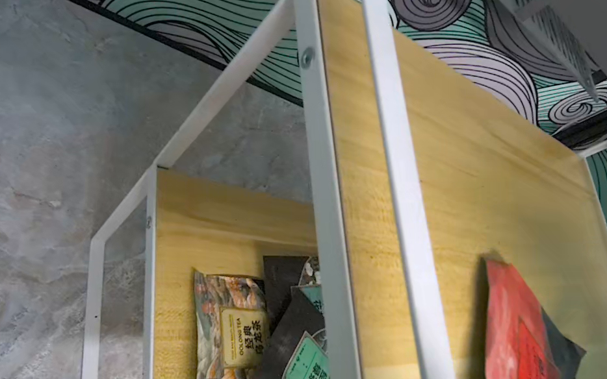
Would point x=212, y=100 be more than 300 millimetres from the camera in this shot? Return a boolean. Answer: false
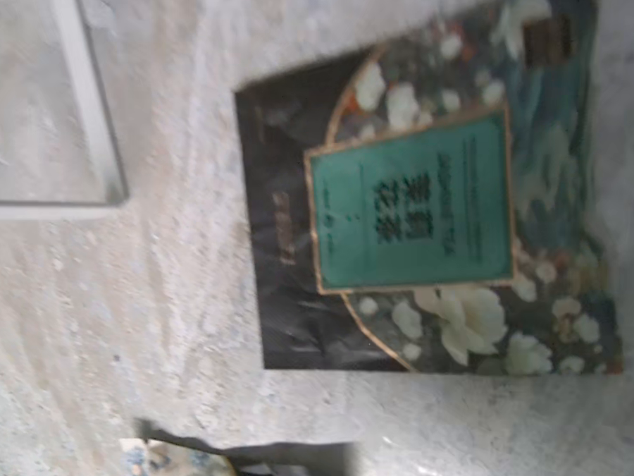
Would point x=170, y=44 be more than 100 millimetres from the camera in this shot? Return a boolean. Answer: true
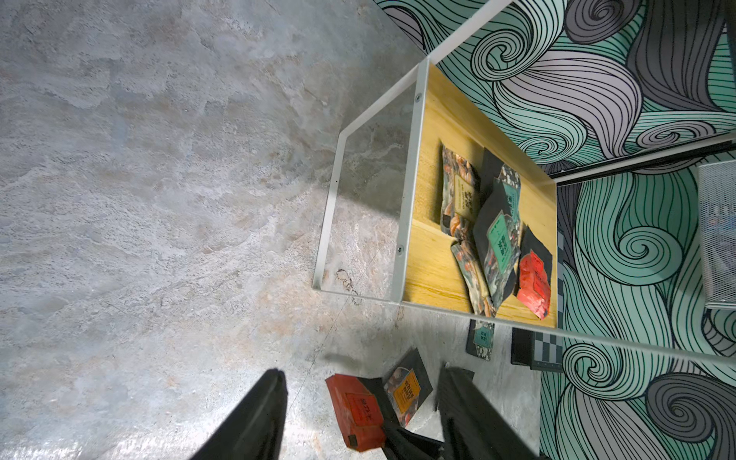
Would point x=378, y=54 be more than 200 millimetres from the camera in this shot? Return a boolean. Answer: true
